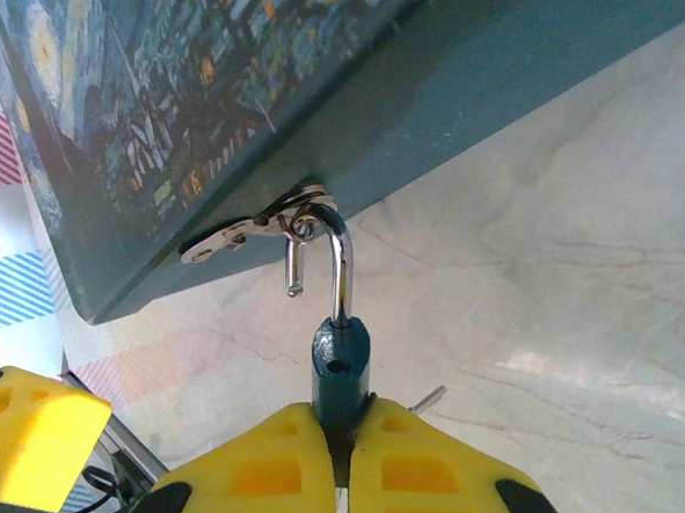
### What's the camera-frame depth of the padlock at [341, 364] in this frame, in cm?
8.3

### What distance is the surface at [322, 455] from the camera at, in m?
0.069

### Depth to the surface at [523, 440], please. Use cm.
12.6

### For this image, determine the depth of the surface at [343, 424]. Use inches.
3.1

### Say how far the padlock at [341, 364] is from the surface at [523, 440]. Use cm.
7.3

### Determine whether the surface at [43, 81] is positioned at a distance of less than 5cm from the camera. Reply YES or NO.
NO

